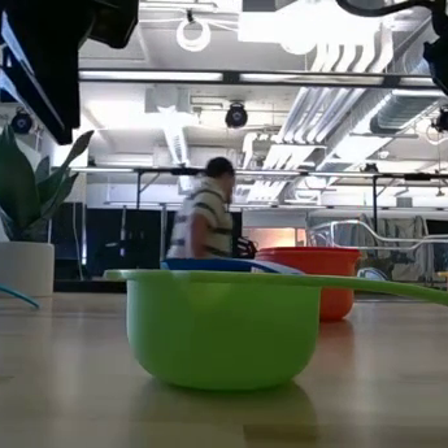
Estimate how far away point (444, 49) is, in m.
0.343
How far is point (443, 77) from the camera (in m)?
0.368
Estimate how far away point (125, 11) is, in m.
0.334
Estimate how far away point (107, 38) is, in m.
0.364
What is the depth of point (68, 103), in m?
0.295
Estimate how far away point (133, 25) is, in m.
0.347
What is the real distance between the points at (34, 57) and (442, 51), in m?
0.313
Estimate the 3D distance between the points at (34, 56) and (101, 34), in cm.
9.7
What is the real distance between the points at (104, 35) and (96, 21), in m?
0.017
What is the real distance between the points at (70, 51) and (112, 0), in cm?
6.3
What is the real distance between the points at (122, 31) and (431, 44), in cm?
25.6
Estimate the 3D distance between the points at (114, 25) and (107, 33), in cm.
1.3
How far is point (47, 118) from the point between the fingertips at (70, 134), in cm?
2.5
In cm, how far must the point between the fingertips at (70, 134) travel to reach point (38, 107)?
3.6
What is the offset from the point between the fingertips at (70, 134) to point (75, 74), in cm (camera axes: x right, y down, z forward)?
0.9, -3.8, -1.5
